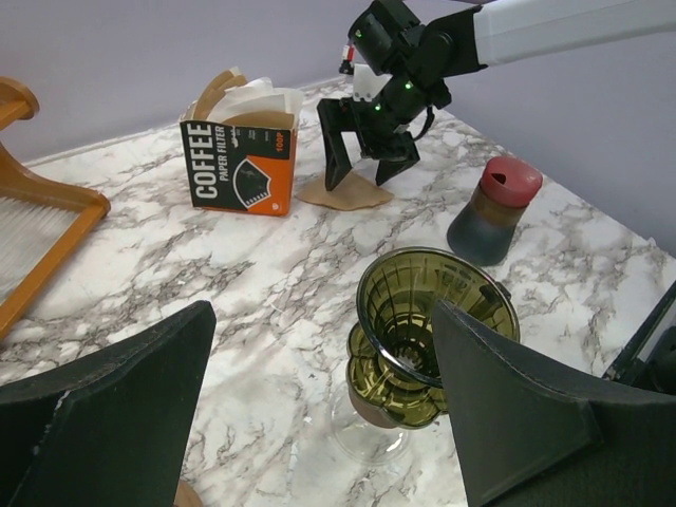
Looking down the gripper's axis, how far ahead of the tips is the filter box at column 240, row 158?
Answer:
About 353 millimetres along the axis.
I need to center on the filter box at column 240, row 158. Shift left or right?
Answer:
From what I can see, left.
